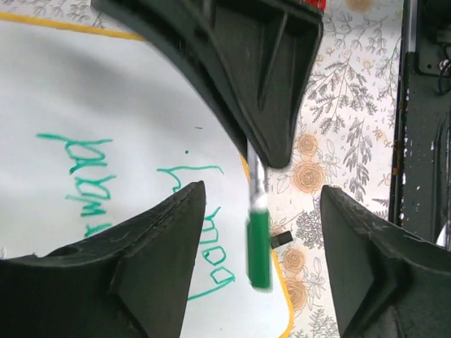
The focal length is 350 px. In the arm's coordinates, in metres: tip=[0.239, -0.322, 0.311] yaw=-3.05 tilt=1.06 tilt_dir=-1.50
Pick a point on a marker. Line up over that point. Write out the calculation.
Marker: at (258, 213)
Where the gripper would land: (257, 199)
Error right in the image ≈ 0.000 m
Error up in the image ≈ -0.007 m
Image right, in the arm's axes = (cos(yaw), sin(yaw)) = (cos(-3.05), sin(-3.05)) = (-0.996, -0.091)
Image up, in the arm's axes = (-sin(yaw), cos(yaw)) = (0.091, -0.996)
Move = error right · image right + error up · image up = 0.000 · (-0.996, -0.091) + (-0.007) · (0.091, -0.996) = (-0.001, 0.007) m
New position = tip + move = (0.239, -0.322) + (-0.001, 0.007) = (0.238, -0.315) m
Distance to move = √((-0.001)² + 0.007²) = 0.007 m
Already lined up (within 0.02 m)? 0.007 < 0.02, so yes
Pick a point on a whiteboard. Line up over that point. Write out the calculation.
Whiteboard: at (43, 97)
Where the gripper would land: (257, 199)
Error right in the image ≈ -0.163 m
Error up in the image ≈ 0.081 m
Image right, in the arm's axes = (cos(yaw), sin(yaw)) = (cos(-3.05), sin(-3.05)) = (-0.996, -0.091)
Image up, in the arm's axes = (-sin(yaw), cos(yaw)) = (0.091, -0.996)
Move = error right · image right + error up · image up = -0.163 · (-0.996, -0.091) + 0.081 · (0.091, -0.996) = (0.170, -0.066) m
New position = tip + move = (0.239, -0.322) + (0.170, -0.066) = (0.409, -0.388) m
Distance to move = √(0.170² + (-0.066)²) = 0.182 m
Already lined up (within 0.02 m)? 0.182 ≥ 0.02, so no
